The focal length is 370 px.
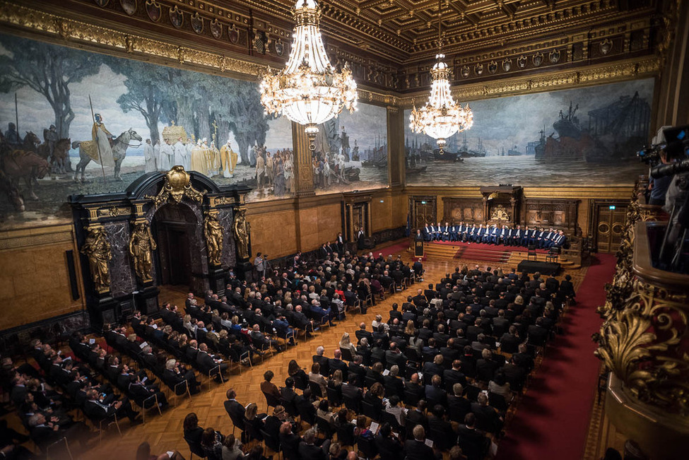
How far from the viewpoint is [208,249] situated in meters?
14.3

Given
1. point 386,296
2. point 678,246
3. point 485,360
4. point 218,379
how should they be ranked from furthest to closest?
point 386,296 → point 218,379 → point 485,360 → point 678,246

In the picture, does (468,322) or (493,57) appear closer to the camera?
(468,322)

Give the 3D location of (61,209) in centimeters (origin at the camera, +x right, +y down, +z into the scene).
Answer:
(-819, -59, 1087)

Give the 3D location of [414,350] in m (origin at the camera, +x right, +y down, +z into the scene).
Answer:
(1.56, 2.68, 8.38)

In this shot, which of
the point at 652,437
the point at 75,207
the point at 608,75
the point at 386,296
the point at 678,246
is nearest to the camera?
the point at 652,437

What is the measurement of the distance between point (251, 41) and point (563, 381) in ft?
51.7

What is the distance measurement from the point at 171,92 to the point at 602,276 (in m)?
17.8

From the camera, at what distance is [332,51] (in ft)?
61.7

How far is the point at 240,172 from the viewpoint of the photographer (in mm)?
15398

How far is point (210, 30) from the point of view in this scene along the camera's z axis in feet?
46.0

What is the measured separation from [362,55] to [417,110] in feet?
30.7

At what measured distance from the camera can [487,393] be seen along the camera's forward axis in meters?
6.89

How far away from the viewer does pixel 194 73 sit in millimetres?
13742

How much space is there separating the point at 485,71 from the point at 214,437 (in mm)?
21814

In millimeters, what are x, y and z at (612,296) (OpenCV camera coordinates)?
(1790, 444, 2506)

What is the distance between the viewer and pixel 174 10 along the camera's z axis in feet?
42.2

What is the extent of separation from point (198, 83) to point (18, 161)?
621cm

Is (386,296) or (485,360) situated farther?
(386,296)

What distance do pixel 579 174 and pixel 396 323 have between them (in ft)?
48.2

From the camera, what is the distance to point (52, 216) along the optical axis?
1070cm

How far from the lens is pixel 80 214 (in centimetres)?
1112
